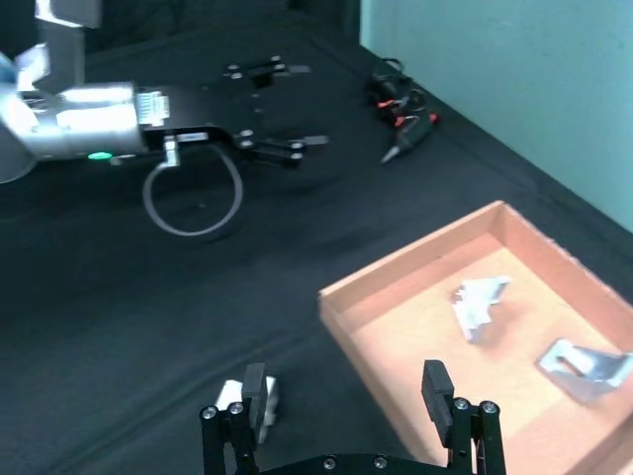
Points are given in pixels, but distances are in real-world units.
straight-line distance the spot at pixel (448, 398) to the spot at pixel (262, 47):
61.0 centimetres
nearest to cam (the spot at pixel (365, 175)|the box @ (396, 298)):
The box @ (396, 298)
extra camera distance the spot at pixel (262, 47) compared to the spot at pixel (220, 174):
17.9 centimetres
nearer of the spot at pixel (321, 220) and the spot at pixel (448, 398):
The spot at pixel (448, 398)
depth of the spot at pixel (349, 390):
29.2 centimetres
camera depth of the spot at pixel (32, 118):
27.7 centimetres
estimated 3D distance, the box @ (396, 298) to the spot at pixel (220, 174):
23.7 centimetres
